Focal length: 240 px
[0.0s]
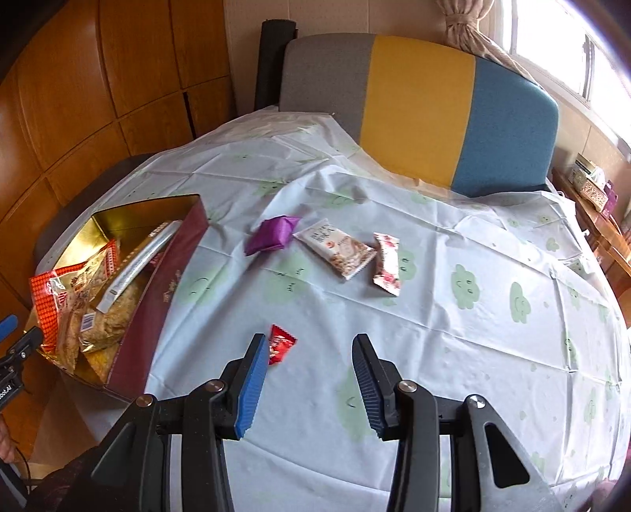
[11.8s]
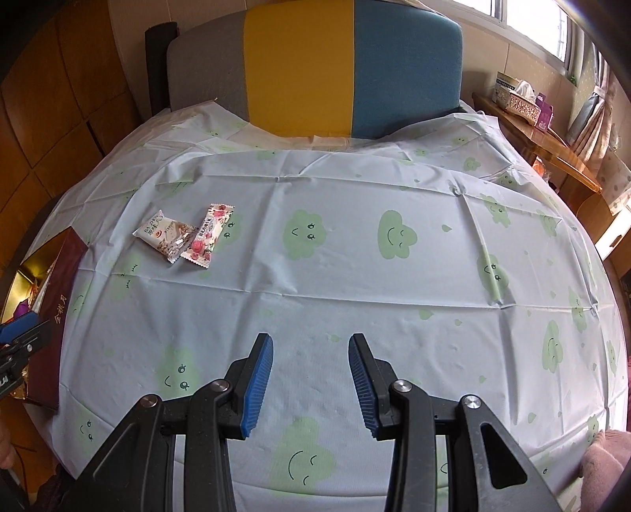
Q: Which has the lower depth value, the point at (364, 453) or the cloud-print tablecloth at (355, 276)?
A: the point at (364, 453)
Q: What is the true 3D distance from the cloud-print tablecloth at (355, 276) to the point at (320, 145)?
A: 62.5 centimeters
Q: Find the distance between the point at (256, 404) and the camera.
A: 7.7 centimeters
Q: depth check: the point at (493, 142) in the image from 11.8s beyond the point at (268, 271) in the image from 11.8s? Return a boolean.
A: true
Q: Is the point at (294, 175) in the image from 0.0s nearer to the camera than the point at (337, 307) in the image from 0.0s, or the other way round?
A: the point at (337, 307) in the image from 0.0s
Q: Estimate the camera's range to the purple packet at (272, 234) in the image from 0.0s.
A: 27.8 centimeters
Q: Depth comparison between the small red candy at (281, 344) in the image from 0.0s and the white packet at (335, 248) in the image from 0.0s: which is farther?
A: the white packet
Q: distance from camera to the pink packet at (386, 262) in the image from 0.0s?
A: 26.3 centimeters
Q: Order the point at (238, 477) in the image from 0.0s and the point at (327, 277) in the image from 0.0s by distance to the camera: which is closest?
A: the point at (238, 477) in the image from 0.0s
